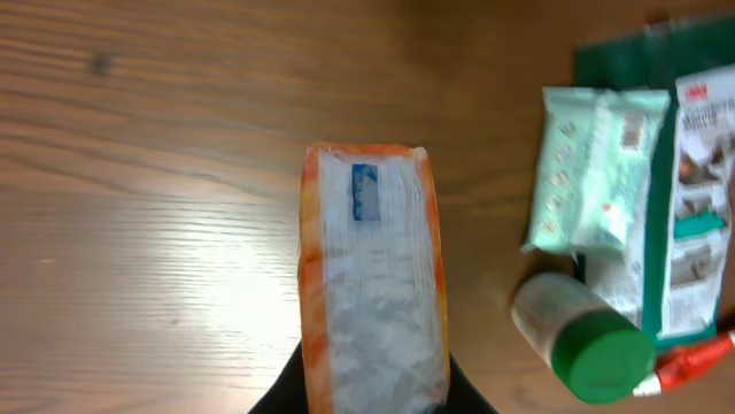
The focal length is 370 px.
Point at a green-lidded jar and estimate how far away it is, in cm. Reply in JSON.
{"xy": [598, 352], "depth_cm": 25.4}
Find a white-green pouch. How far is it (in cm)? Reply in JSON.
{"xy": [603, 122], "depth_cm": 26.2}
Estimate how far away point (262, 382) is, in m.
0.325
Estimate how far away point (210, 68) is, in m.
0.237
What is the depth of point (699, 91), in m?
0.273
